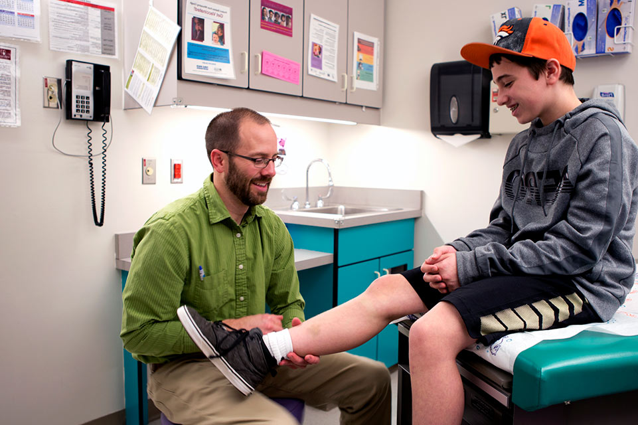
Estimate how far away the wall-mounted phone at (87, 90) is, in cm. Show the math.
Opposite edges: (87, 62), (87, 121)
True size parallel to the image plane ≈ 23.1 cm
Apparent size = 121 − 62 = 59 px
Focal length ≈ 520 px
Depth = focal length × true size ÷ apparent size = 520 × 23.1 ÷ 59 = 203.6 cm
